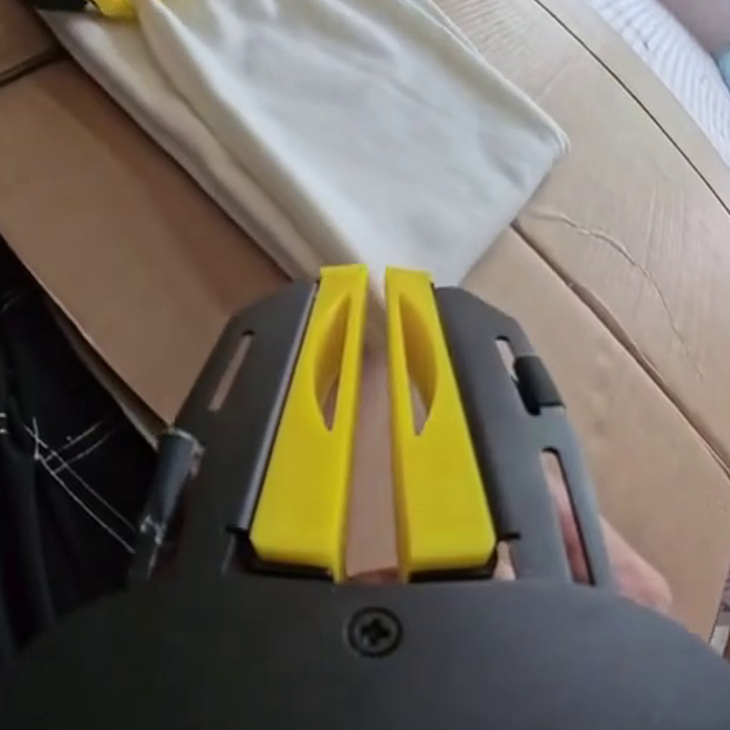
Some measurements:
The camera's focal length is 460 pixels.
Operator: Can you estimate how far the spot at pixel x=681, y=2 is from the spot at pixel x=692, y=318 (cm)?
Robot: 226.3 cm
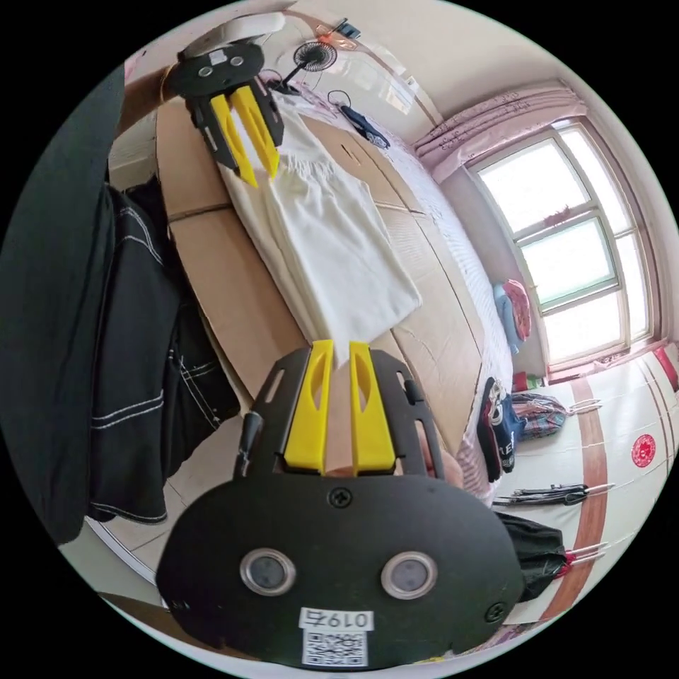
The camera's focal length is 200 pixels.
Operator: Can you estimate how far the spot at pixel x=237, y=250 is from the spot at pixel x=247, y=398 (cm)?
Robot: 20.2 cm
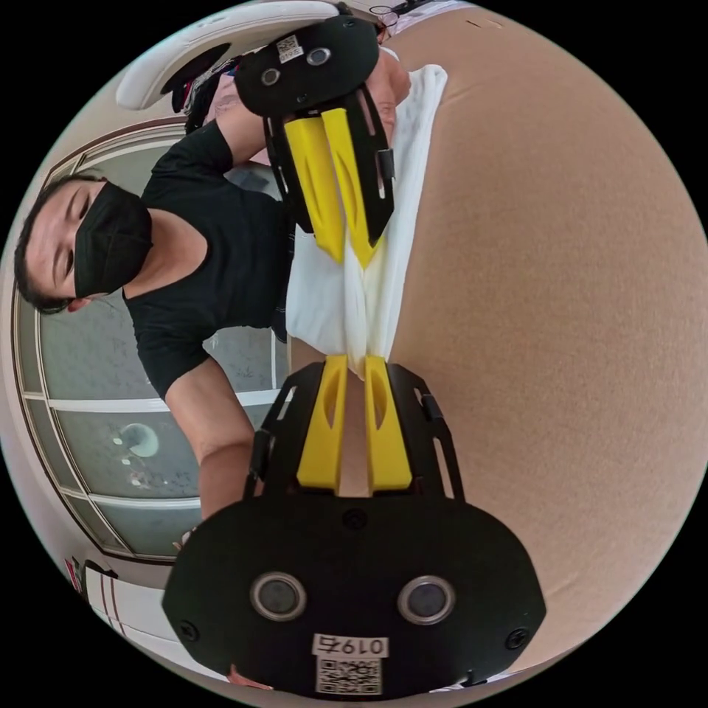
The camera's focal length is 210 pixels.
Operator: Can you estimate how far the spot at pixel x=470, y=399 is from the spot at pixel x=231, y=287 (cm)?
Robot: 59.7 cm
